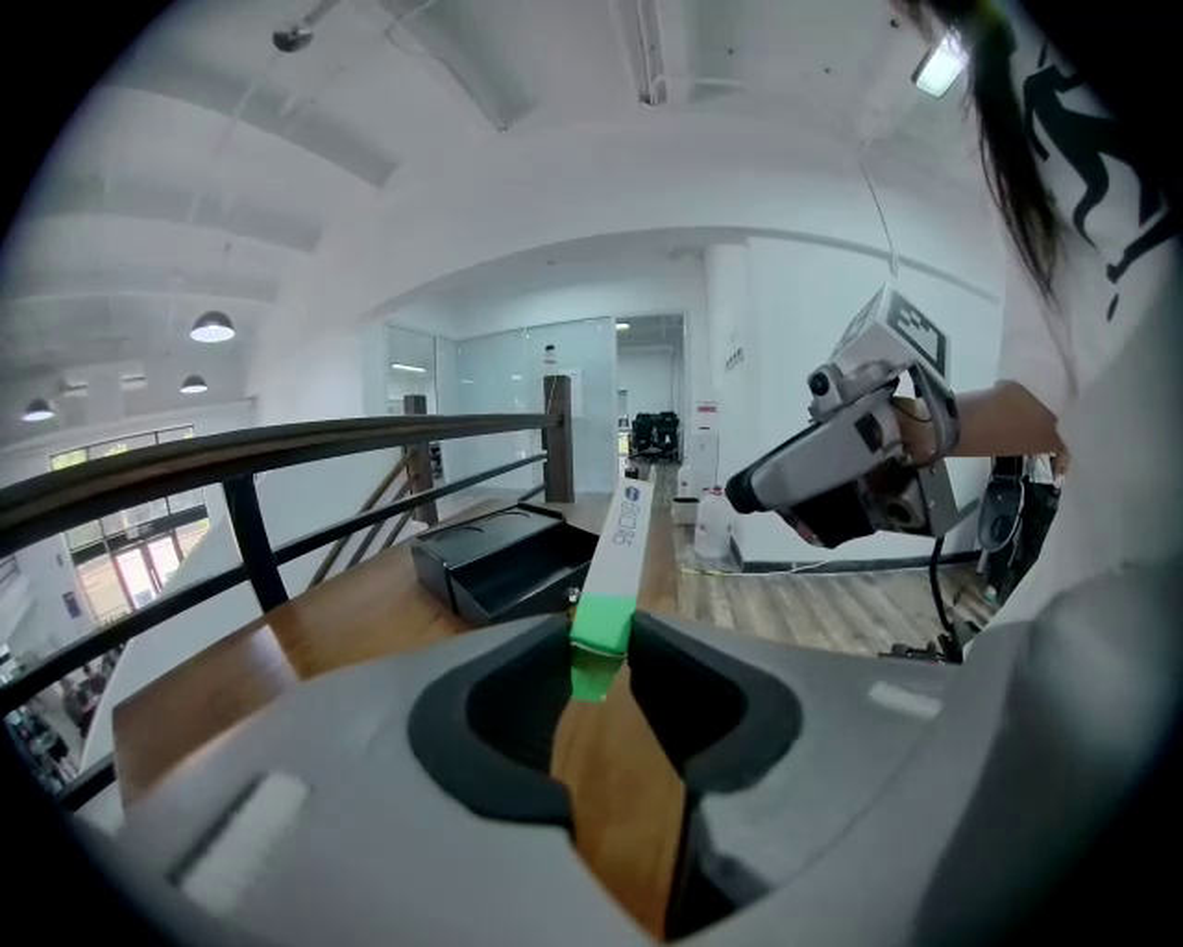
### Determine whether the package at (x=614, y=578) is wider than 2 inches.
Nope.

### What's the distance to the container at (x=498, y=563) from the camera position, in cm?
Approximately 39 centimeters.

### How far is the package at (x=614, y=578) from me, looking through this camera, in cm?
Approximately 11 centimeters.

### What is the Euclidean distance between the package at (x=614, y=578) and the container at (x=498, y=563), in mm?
Approximately 335 millimeters.

